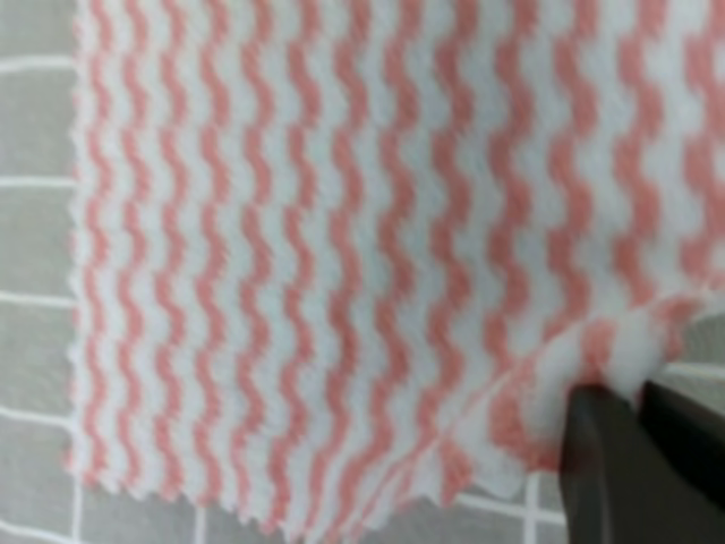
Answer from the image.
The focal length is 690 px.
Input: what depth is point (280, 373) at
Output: About 7.6 in from the camera.
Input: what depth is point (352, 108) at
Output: About 7.2 in from the camera.
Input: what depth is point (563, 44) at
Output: About 6.4 in from the camera.
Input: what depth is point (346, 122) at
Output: About 7.3 in from the camera.
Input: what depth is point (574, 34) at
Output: About 6.4 in from the camera.
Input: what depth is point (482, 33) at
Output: About 6.7 in from the camera.
